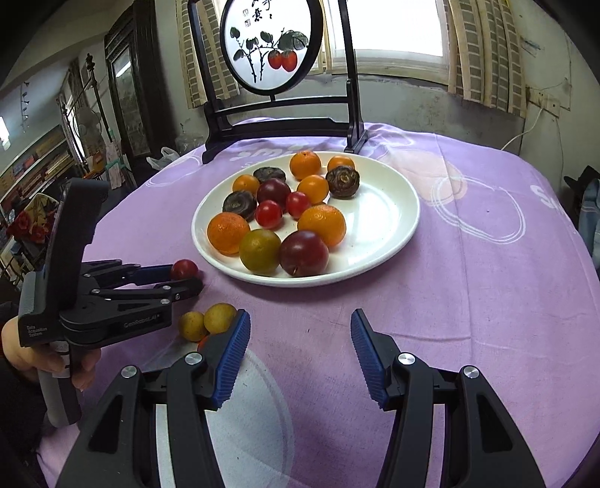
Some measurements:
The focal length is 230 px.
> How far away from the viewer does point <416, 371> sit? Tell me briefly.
About 6.8 cm.
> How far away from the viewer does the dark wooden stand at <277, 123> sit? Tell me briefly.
It's about 43.7 cm away.
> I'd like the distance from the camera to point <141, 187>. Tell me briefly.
Around 43.4 cm.
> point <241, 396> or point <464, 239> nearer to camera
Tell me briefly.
Point <241, 396>, I think.
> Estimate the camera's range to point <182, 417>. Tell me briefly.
It's about 4.7 cm away.
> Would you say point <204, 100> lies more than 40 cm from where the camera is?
Yes
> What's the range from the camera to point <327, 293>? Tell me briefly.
The camera is 19.3 cm from point <327, 293>.
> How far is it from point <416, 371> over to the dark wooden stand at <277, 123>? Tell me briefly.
About 50.0 cm.
